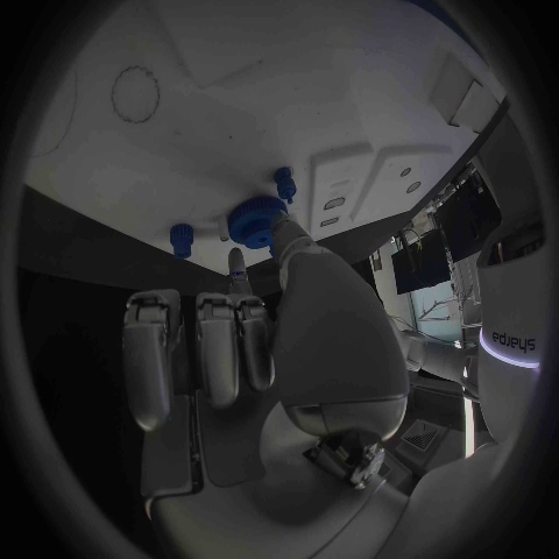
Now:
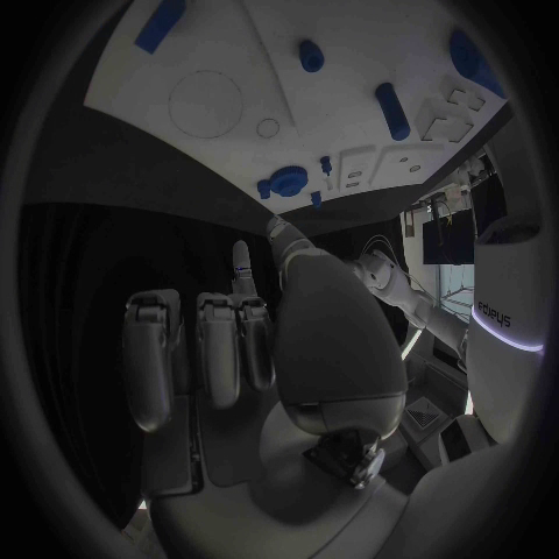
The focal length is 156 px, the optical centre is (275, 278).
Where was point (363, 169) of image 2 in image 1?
[348, 192]
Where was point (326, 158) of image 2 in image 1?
[285, 172]
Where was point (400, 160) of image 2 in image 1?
[401, 173]
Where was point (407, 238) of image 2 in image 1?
[376, 271]
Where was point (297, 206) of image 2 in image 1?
[253, 261]
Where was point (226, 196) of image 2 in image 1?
[138, 254]
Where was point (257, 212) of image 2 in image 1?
[198, 273]
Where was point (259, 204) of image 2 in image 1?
[194, 263]
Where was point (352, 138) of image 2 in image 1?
[333, 121]
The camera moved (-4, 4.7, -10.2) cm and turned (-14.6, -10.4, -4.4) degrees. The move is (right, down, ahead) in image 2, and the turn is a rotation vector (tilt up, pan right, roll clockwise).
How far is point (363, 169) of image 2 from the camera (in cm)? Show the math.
In image 1: (348, 192)
Lens distortion: too large to triangulate
Depth ~ 20.1 cm
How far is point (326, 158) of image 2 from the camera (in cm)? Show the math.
In image 1: (285, 172)
Lens distortion: too large to triangulate
Depth ~ 18.4 cm
